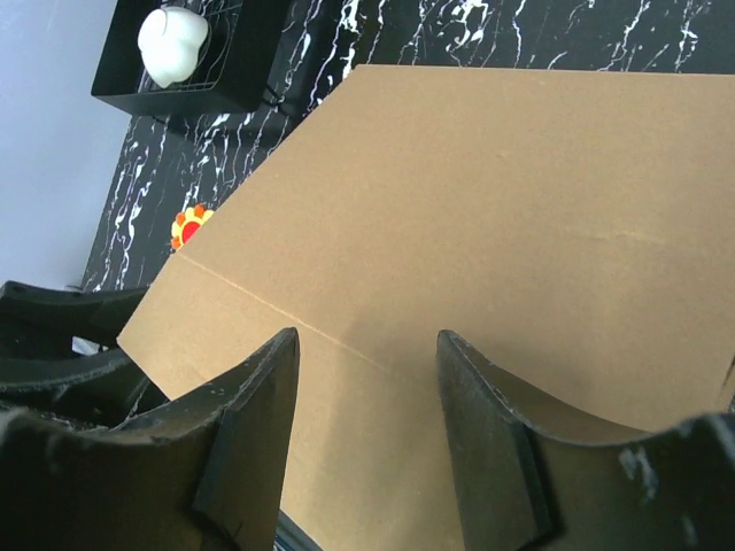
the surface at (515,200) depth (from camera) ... 19cm.
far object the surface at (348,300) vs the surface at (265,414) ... The surface at (348,300).
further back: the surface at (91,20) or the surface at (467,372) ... The surface at (91,20).
